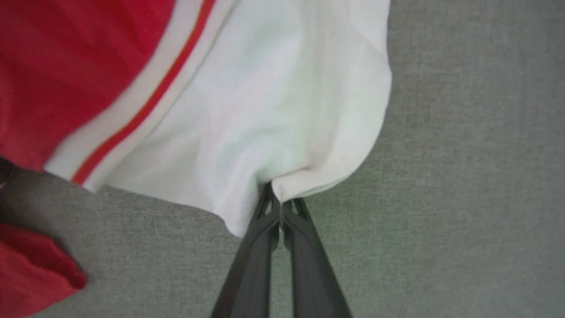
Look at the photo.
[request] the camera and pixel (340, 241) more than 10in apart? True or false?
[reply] false
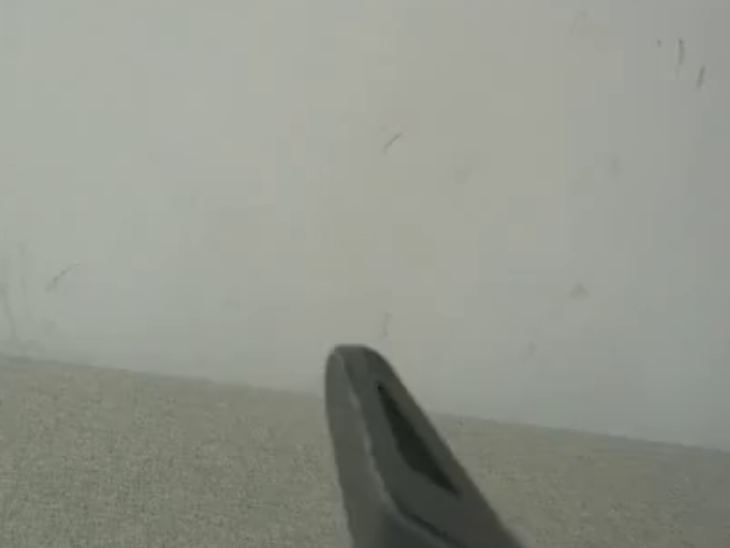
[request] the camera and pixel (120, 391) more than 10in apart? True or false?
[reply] true
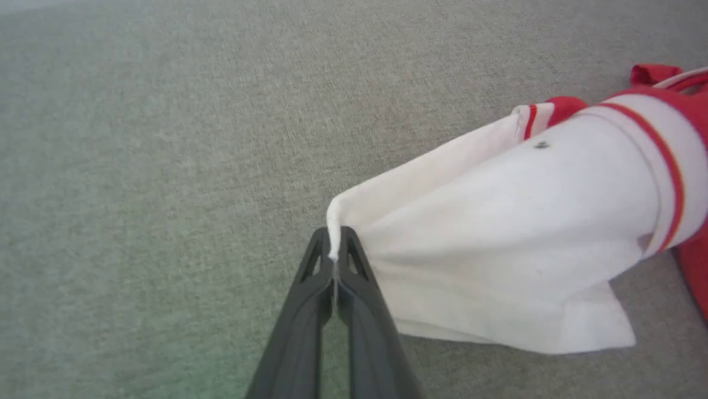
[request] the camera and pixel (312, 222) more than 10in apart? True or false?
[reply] false
